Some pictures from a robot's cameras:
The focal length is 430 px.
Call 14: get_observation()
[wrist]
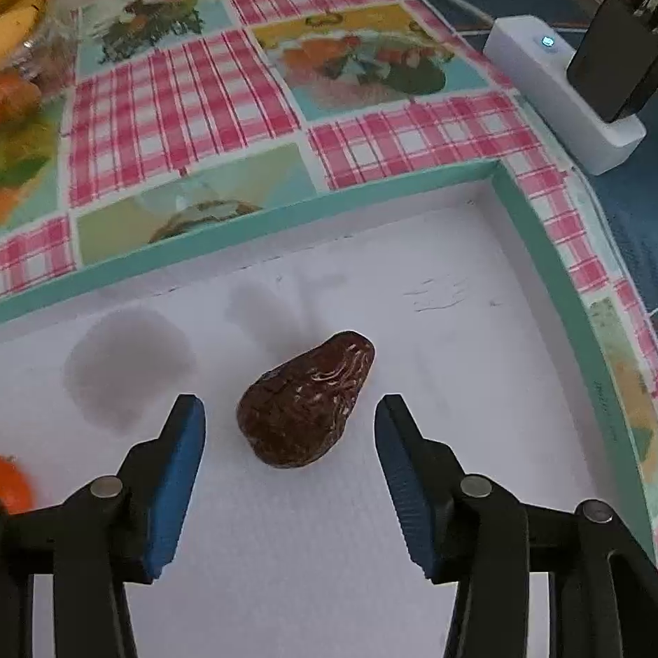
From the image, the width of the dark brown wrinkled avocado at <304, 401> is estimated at 31 mm.
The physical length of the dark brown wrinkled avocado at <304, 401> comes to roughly 47 mm.
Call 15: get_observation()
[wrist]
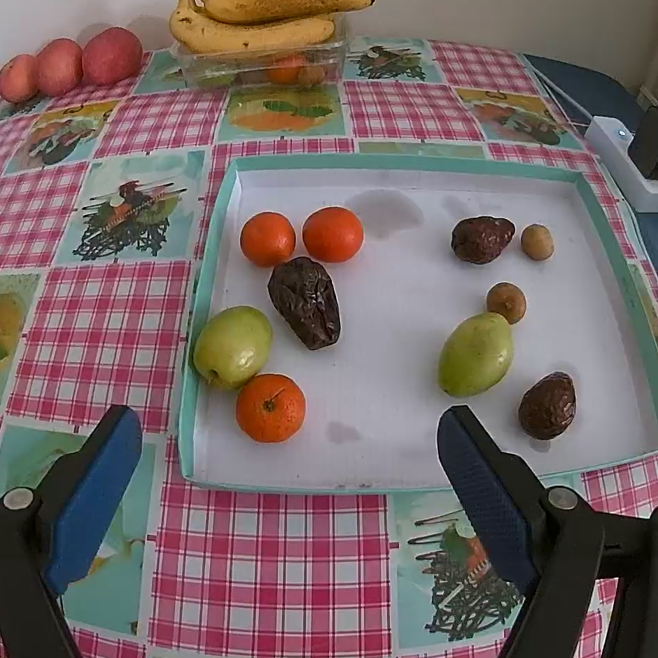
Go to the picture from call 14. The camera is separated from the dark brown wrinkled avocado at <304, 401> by 132 mm.
